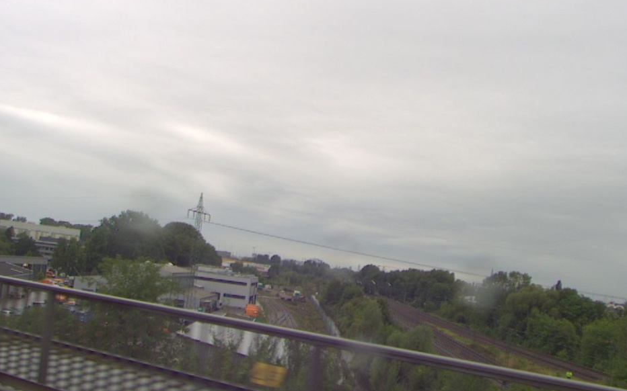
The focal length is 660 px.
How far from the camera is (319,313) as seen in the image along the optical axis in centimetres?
2925

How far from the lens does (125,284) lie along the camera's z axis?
39.0 meters

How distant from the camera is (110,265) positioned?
3785 cm

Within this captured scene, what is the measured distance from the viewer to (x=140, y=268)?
37.1 meters

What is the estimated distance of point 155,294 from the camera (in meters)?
38.3

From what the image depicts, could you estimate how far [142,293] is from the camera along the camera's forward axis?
38.2m

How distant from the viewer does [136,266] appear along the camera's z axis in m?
37.9
